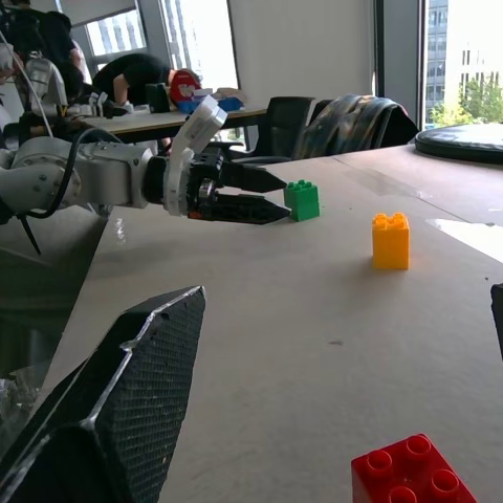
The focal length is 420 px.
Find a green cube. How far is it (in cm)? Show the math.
Pixel: (301, 194)
Endpoints: (299, 181), (303, 219)
Span in pixels = √((303 - 299)² + (219 - 181)²) = 38 px
True span ≈ 4.3 cm
Depth = focal length · true span / span in pixels = 420 · 4.3 / 38 = 47.5 cm
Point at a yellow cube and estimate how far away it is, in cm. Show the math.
Pixel: (389, 231)
Endpoints: (390, 217), (390, 267)
Span in pixels = 267 - 217 = 50 px
True span ≈ 4.3 cm
Depth = focal length · true span / span in pixels = 420 · 4.3 / 50 = 36.1 cm
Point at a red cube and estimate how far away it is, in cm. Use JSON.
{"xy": [406, 472], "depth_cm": 14.3}
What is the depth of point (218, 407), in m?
0.230
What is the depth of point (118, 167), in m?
0.396
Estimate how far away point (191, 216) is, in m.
0.418
